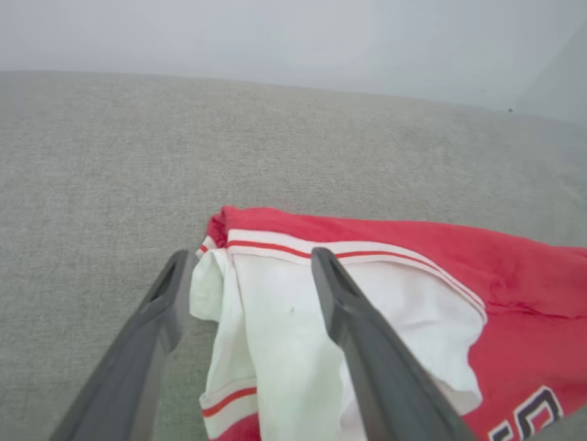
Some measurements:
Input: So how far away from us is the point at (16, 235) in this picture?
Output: about 0.174 m
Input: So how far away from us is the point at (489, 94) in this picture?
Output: about 0.667 m
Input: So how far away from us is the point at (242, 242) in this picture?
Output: about 0.163 m
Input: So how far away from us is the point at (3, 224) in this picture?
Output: about 0.176 m
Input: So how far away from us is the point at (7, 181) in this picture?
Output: about 0.195 m
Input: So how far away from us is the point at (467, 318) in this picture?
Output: about 0.182 m
